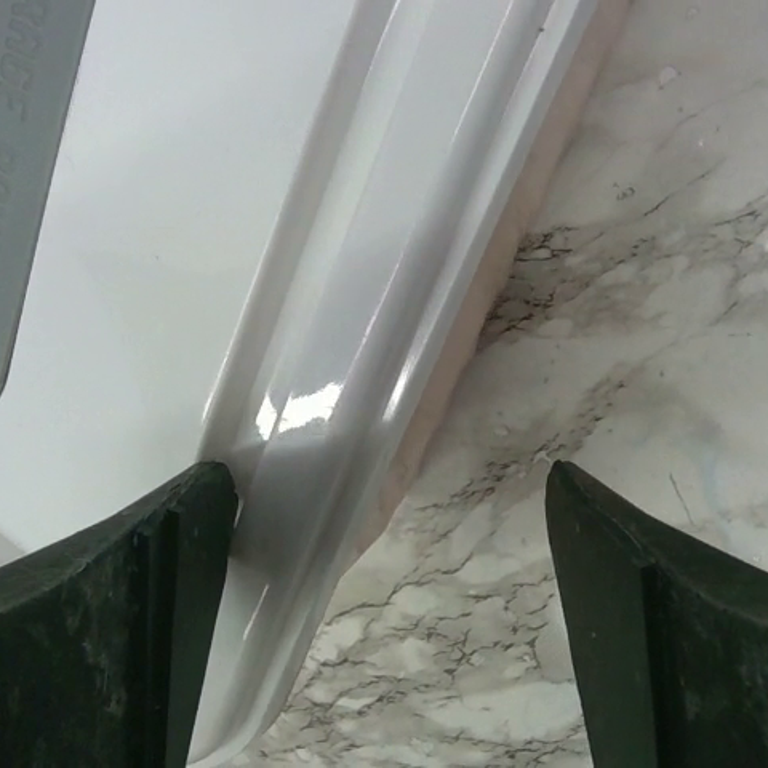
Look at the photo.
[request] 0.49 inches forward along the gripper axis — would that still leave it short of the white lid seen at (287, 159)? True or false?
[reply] True.
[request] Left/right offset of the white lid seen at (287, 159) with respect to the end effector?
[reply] The left/right gap between the gripper fingers and the white lid seen at (287, 159) measures 0.7 inches to the left.
